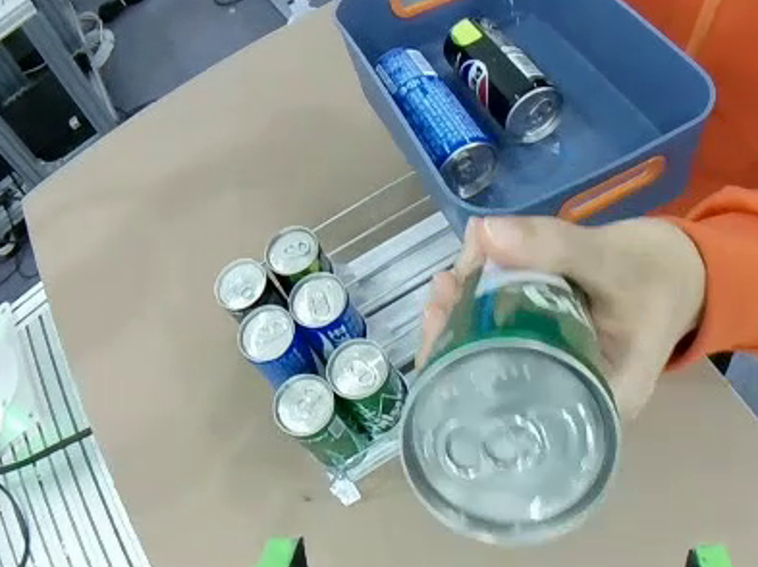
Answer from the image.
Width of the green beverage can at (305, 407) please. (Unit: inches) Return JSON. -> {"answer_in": 1.7}
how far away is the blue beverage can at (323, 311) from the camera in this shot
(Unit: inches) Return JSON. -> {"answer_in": 22.6}
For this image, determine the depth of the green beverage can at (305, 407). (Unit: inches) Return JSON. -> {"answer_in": 21.4}
